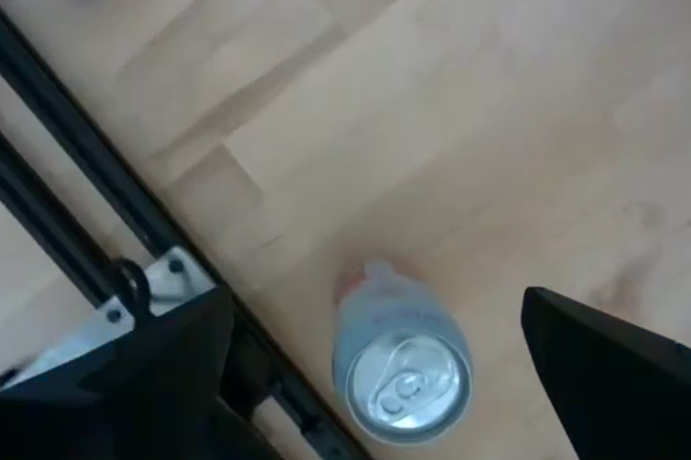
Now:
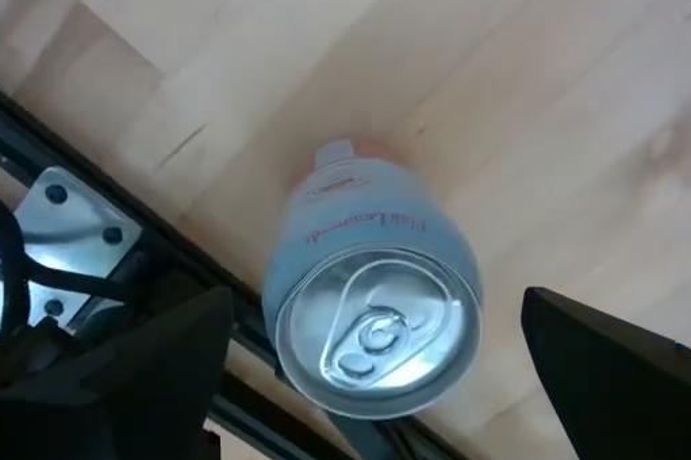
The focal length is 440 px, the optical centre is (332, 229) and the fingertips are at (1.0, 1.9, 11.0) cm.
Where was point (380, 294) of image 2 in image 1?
[411, 361]
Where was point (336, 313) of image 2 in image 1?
[384, 369]
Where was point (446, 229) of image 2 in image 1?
[454, 328]
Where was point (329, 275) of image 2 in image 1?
[383, 345]
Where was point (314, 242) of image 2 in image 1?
[374, 323]
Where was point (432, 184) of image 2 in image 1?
[439, 300]
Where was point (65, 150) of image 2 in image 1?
[186, 238]
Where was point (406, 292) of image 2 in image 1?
[427, 362]
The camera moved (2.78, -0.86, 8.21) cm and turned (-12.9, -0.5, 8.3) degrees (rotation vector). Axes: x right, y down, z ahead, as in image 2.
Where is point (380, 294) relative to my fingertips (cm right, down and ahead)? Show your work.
Match in image 1: (411, 361)
Lens distortion: small
With the camera's turn undone = (411, 361) rotated by (12.9, 0.5, -8.3) degrees = (423, 246)
Disparity in y = 246 - 294 = -48 px
Pixels from centre = 246 - 229 = 17 px
Depth = (focal length * move down - pixels from centre * move ahead) / disparity = (440 * (-0.86) - 17 * 8.21) / (-48) = (-378.4 - 139.57) / (-48) = -517.97 / (-48) = 10.8 cm
Right of the camera = (x - centre x) * depth / focal length = (380 - 332) * 10.8 / 440 = 1.2 cm
Down from the camera = (y - centre y) * depth / focal length = (294 - 229) * 10.8 / 440 = 1.6 cm
Offset = (right, down, depth) - fingertips = (1.2, 1.6, 10.8) - (1.0, 1.9, 11.0) = (0.2, -0.3, -0.2) cm
If I closed now, would that point be between the fingertips? yes
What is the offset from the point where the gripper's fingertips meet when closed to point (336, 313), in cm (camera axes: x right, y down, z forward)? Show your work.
Match in image 1: (384, 369)
Lens distortion: small
With the camera's turn undone = (384, 369) rotated by (12.9, 0.5, -8.3) degrees = (398, 257)
Disparity in x = 398 - 336 = 62 px
Pixels from centre = 398 - 332 = 66 px
Depth = (focal length * move right - pixels from centre * move ahead) / disparity = (440 * 2.78 - 66 * 8.21) / 62 = (1223.2 - 541.86) / 62 = 681.34 / 62 = 11.0 cm
Right of the camera = (x - centre x) * depth / focal length = (336 - 332) * 11.0 / 440 = 0.1 cm
Down from the camera = (y - centre y) * depth / focal length = (313 - 229) * 11.0 / 440 = 2.1 cm
Offset = (right, down, depth) - fingertips = (0.1, 2.1, 11.0) - (1.0, 1.9, 11.0) = (-0.9, 0.2, 0.0) cm
If I closed now, would that point be between the fingertips? yes
